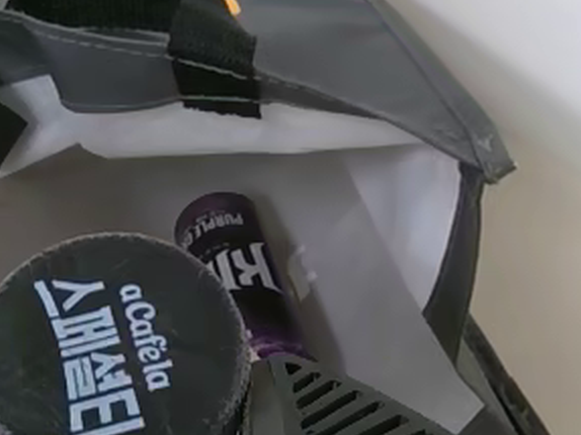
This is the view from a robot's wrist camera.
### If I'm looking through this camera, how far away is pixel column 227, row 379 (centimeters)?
Its depth is about 10.3 cm.

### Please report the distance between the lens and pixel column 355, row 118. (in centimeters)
Pixel column 355, row 118 sits about 26.3 cm away.

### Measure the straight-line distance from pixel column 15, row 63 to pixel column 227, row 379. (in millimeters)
Looks like 203 mm.

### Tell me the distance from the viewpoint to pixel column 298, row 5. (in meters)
0.405 m or so.

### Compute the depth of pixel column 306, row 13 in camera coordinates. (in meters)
About 0.390 m.

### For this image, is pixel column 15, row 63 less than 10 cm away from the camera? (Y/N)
N

